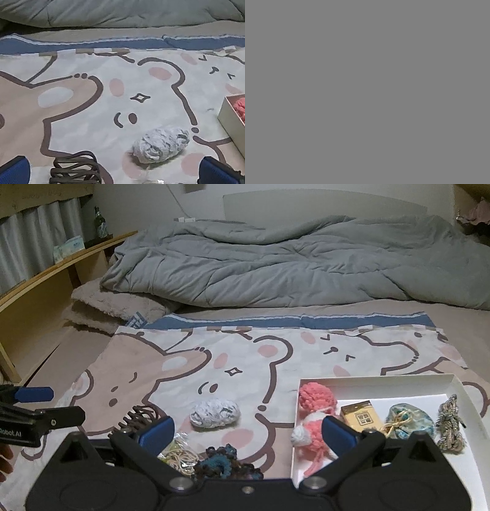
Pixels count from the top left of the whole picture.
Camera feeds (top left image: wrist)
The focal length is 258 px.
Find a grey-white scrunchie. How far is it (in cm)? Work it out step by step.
Position in the image: (162, 143)
Edges: (156, 128), (165, 160)
Apparent size = sqrt((165 - 156)^2 + (160 - 128)^2) = 33 px
True size: about 4.7 cm
Distance = focal length * true size / apparent size = 258 * 4.7 / 33 = 36.7 cm
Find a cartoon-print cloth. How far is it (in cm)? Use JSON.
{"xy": [5, 109], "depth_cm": 41.9}
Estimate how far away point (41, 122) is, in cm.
40.5
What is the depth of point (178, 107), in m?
0.454
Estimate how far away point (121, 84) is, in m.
0.489
